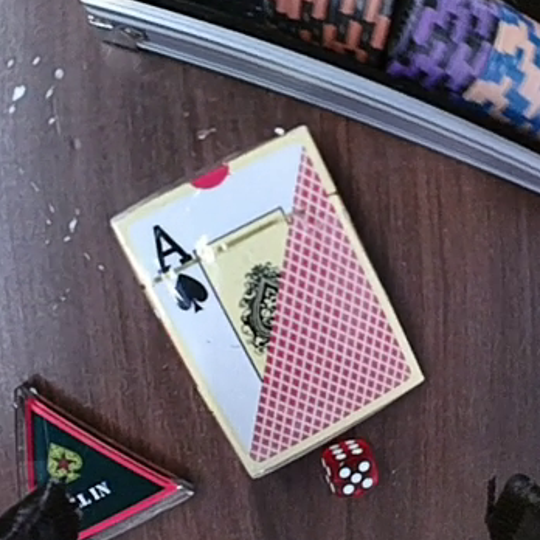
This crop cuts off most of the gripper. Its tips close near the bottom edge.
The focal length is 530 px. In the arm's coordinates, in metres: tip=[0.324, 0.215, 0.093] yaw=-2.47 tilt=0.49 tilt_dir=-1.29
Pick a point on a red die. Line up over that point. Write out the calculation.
Red die: pixel (348, 461)
Going straight down, the gripper lands at: (245, 424)
Error right in the image ≈ 0.035 m
Error up in the image ≈ -0.019 m
Image right, in the arm's axes = (cos(yaw), sin(yaw)) = (cos(-2.47), sin(-2.47)) = (-0.783, -0.622)
Image up, in the arm's axes = (-sin(yaw), cos(yaw)) = (0.622, -0.783)
Move = error right · image right + error up · image up = 0.035 · (-0.783, -0.622) + (-0.019) · (0.622, -0.783) = (-0.039, -0.007) m
New position = tip + move = (0.324, 0.215) + (-0.039, -0.007) = (0.285, 0.208) m
Length of the move = √((-0.039)² + (-0.007)²) = 0.040 m
Already lined up (within 0.02 m)? 0.040 ≥ 0.02, so no
